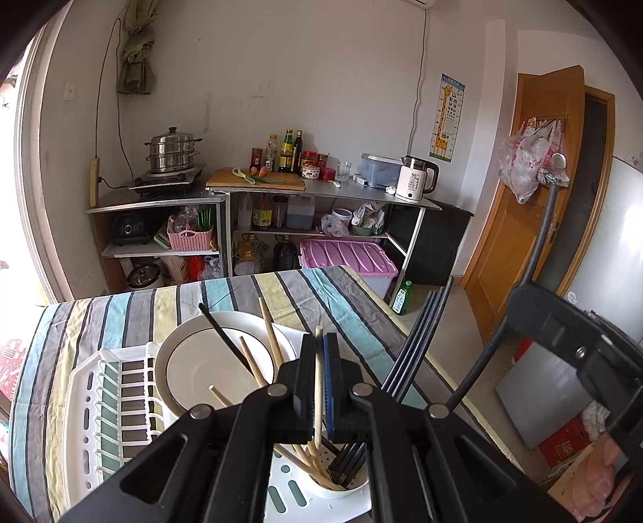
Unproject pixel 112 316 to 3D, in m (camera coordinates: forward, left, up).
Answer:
(0.325, 0.368, -0.072)

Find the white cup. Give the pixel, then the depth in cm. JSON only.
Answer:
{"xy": [342, 483], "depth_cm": 16.9}

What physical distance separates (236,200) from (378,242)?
3.206ft

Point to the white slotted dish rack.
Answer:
(109, 406)

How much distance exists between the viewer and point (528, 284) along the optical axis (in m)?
0.071

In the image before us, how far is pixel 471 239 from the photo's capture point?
5.712ft

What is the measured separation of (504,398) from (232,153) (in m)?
2.056

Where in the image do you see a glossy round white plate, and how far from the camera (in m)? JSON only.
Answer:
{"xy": [213, 362], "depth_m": 0.251}

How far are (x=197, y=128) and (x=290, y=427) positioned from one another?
5.025 ft

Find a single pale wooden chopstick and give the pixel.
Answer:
[318,362]

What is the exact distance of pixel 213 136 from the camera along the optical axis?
1162 millimetres

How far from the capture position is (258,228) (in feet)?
4.574

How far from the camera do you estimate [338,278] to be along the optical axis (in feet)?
1.750

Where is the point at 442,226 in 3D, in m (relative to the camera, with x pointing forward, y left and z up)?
(1.635, -0.919, 0.369)

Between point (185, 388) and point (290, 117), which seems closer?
point (185, 388)

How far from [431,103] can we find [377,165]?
28.53 inches

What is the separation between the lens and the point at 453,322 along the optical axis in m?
1.547

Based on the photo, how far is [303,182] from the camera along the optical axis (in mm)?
1210

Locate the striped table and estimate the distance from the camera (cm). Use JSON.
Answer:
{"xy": [133, 310], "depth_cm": 35.0}

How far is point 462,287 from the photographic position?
1948 millimetres

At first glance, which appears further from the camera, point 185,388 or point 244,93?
point 244,93

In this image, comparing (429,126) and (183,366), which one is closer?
(183,366)
